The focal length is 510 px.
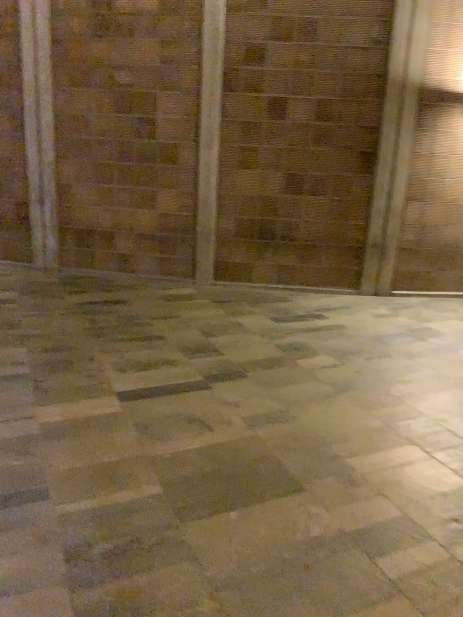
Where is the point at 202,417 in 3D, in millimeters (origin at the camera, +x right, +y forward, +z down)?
(-160, 2928, 658)

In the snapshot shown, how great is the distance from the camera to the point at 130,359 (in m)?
3.71

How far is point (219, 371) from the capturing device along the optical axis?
3.58 m

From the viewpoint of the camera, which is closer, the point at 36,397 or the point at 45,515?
the point at 45,515

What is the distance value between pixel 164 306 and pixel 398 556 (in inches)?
134

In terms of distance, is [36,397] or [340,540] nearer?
[340,540]

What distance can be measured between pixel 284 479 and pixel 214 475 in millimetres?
324

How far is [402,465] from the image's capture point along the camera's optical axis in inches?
99.1

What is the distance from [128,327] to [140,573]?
8.83 ft

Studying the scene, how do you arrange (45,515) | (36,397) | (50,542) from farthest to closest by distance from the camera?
(36,397) > (45,515) > (50,542)

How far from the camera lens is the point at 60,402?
3.01 meters

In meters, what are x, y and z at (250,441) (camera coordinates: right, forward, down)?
(0.11, 2.69, 0.73)

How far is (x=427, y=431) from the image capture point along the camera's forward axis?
285 centimetres

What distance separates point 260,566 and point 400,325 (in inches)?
130

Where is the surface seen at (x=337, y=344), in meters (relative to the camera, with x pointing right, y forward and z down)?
(0.87, 4.17, 0.35)

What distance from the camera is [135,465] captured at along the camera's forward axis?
2.43m

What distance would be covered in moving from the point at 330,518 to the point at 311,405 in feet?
3.40

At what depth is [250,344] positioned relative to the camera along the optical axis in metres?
4.09

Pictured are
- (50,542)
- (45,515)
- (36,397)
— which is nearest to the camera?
(50,542)

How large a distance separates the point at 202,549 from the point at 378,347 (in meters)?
2.64

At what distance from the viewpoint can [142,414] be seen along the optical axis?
9.58 feet

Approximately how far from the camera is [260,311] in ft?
16.1
